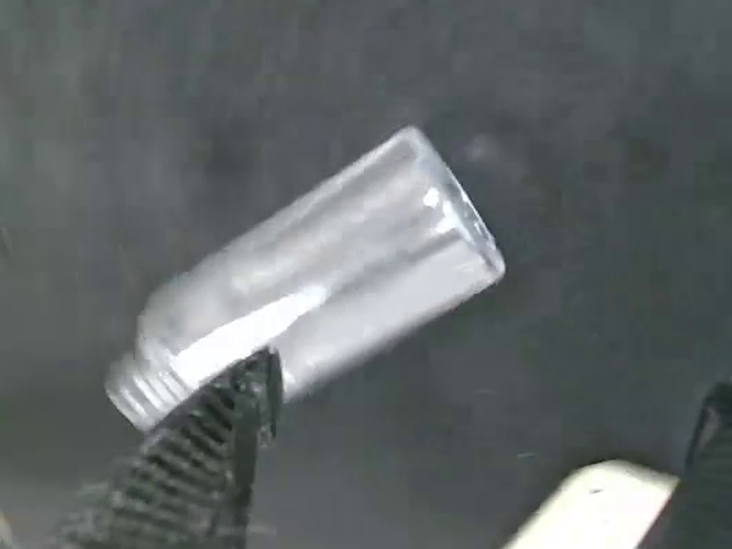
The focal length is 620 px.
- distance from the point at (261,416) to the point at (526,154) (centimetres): 9.7
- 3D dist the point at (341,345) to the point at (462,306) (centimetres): 3.7
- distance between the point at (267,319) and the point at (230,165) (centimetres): 4.6
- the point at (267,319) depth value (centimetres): 18.1
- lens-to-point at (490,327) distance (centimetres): 18.6
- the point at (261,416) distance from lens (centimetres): 11.8
